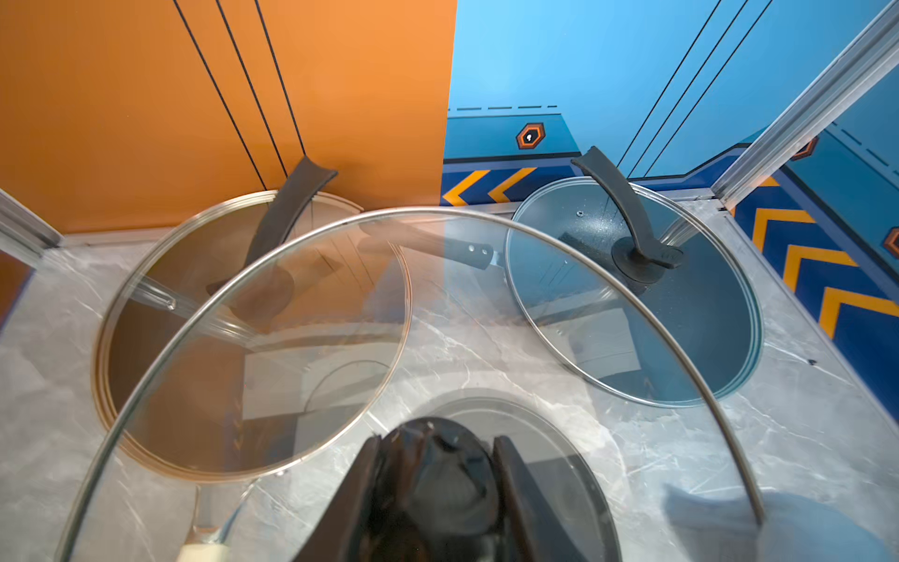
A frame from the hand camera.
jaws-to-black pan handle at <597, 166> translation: Right 18.0 cm; up 3.1 cm; forward 30.9 cm.
